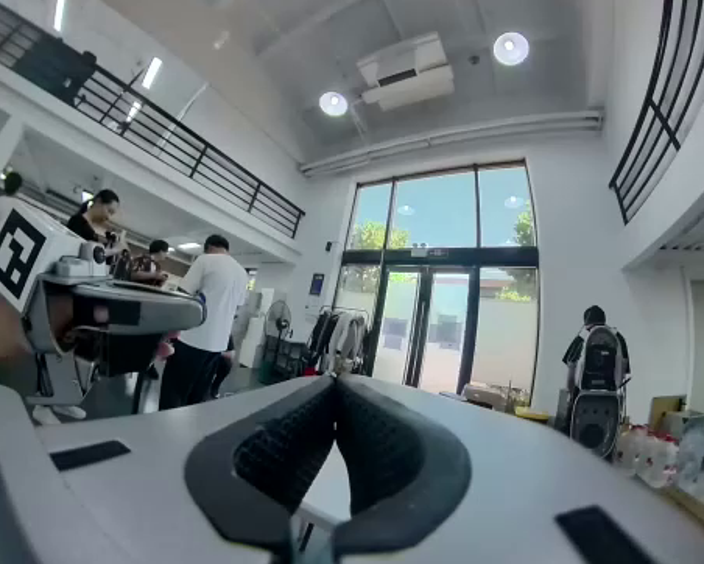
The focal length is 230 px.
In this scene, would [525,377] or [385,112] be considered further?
[385,112]

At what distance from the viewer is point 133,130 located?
274.7cm

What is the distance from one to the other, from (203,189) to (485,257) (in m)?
5.779

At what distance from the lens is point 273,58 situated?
13.241ft

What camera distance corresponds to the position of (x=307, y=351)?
5.134m

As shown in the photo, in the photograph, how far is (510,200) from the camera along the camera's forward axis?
4.260 metres

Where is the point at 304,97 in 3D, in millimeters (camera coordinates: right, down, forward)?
(-1215, -4906, 5106)

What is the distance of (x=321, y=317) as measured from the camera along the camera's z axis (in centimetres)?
506.8

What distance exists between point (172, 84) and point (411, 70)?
4.968m

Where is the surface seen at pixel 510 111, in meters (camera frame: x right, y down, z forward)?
(3.602, -3.686, 3.947)

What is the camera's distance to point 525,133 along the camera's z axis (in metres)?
3.839

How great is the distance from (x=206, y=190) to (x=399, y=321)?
484.4 cm

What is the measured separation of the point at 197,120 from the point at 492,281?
273.14 inches

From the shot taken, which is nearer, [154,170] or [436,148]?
[154,170]

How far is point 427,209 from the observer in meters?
5.184

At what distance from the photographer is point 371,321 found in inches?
199.41

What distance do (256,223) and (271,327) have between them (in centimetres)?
247.6

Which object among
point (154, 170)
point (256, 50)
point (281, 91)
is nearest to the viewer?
point (154, 170)

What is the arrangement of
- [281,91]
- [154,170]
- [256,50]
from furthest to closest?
[281,91]
[256,50]
[154,170]

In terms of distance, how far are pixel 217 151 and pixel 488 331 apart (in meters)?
6.487

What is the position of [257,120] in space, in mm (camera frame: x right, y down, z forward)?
(-2406, -4147, 4975)

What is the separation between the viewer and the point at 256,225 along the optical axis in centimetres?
520.5

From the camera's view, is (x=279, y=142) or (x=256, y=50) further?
(x=279, y=142)
